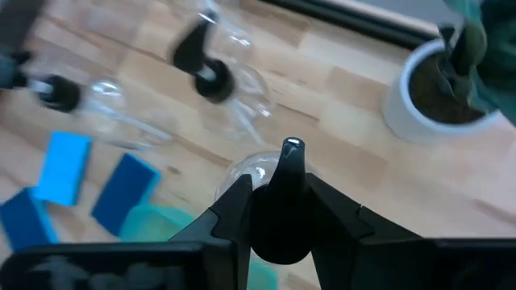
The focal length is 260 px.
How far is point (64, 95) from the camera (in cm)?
22.2
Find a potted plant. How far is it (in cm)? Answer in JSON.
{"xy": [441, 113], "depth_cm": 24.8}
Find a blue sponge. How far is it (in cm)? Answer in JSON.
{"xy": [133, 180], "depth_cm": 36.7}
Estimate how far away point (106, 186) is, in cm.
37.4
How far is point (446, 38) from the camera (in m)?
0.186
